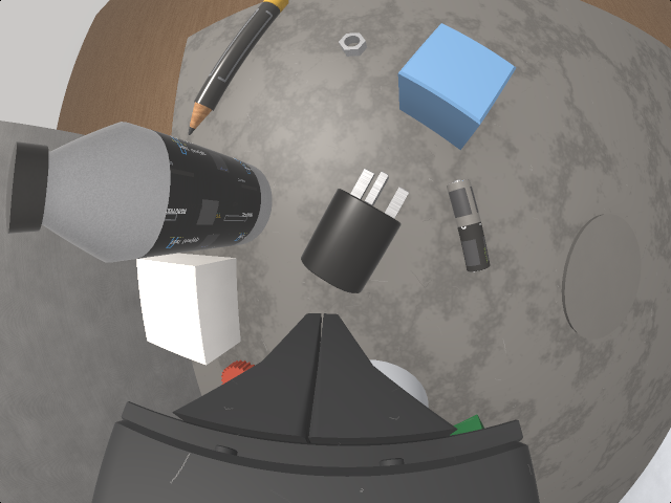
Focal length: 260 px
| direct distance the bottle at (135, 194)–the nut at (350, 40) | 0.165 meters |
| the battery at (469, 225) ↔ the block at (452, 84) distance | 0.073 meters |
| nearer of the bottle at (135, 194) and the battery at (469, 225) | the bottle |
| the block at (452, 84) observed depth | 0.093 meters |
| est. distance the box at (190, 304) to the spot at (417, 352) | 0.145 meters |
